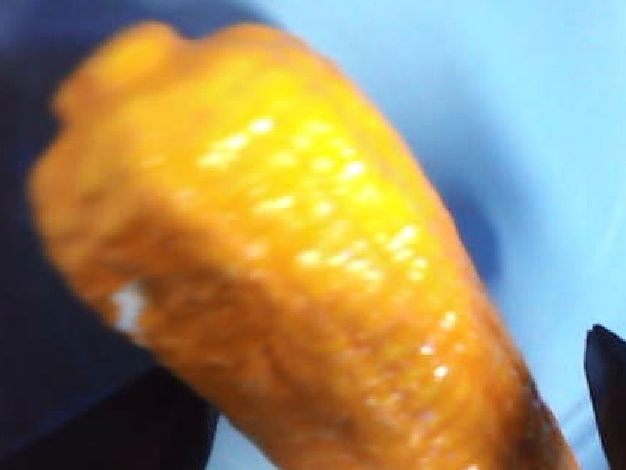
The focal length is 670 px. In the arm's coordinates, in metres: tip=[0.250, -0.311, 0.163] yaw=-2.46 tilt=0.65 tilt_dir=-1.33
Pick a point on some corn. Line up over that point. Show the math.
Corn: at (292, 274)
Where the gripper would land: (413, 347)
Error right in the picture ≈ -0.028 m
Error up in the picture ≈ 0.010 m
Picture right, in the arm's axes = (cos(yaw), sin(yaw)) = (cos(-2.46), sin(-2.46)) = (-0.777, -0.630)
Picture up, in the arm's axes = (-sin(yaw), cos(yaw)) = (0.630, -0.777)
Move = error right * picture right + error up * picture up = -0.028 * (-0.777, -0.630) + 0.010 * (0.630, -0.777) = (0.028, 0.010) m
Goal = tip + move = (0.250, -0.311) + (0.028, 0.010) = (0.278, -0.301) m
Length of the move = sqrt(0.028^2 + 0.010^2) = 0.030 m
Already lined up (within 0.02 m)? 0.030 >= 0.02, so no
